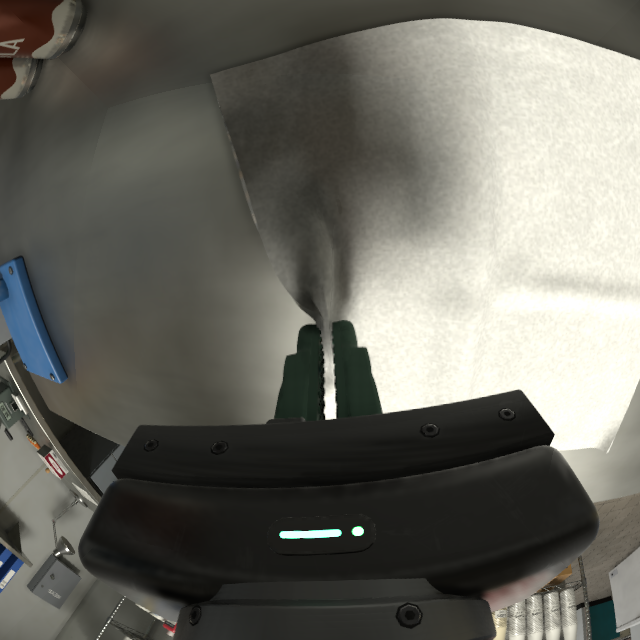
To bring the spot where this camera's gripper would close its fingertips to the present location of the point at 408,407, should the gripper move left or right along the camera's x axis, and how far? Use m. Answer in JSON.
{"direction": "right", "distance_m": 0.056}

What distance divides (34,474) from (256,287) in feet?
7.582

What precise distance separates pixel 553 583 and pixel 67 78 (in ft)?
8.394

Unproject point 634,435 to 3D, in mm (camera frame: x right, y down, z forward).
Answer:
(275, 101, 161)

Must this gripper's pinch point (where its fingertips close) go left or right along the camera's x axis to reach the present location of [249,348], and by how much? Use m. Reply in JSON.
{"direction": "left", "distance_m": 0.055}

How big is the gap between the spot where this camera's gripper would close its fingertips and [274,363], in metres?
0.072

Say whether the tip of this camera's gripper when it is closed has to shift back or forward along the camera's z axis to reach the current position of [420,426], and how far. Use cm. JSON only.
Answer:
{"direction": "back", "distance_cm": 9.5}

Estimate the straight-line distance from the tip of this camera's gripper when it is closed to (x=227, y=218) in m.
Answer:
0.098

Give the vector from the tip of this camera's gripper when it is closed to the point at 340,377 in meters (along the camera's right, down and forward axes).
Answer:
(0.003, 0.011, -0.050)

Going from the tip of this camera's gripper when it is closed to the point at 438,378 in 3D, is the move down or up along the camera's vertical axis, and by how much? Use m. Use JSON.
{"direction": "down", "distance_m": 0.026}

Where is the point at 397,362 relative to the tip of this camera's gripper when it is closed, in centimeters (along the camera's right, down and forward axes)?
(4.4, 1.6, 2.7)

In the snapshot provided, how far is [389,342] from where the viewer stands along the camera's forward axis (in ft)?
0.609

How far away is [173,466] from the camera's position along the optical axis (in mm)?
64

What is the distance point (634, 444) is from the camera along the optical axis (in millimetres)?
164

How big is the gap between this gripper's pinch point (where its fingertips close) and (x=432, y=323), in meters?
0.060

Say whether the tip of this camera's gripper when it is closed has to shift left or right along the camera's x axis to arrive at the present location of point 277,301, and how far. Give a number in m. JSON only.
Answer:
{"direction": "left", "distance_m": 0.031}

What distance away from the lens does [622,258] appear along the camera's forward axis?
0.392 ft

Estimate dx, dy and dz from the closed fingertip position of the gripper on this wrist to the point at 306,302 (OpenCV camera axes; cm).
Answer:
(-1.1, -1.8, -1.2)

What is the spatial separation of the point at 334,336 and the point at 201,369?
5.98 inches

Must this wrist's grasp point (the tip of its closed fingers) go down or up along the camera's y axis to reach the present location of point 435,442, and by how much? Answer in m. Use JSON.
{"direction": "down", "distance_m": 0.017}
